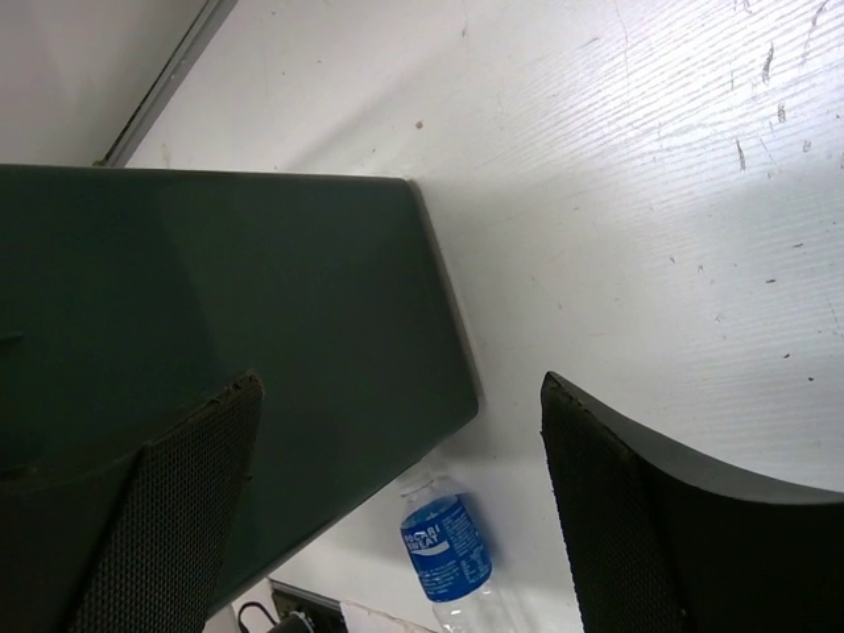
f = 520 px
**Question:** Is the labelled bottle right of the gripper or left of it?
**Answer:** right

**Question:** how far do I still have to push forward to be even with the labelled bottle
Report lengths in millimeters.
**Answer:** 45 millimetres

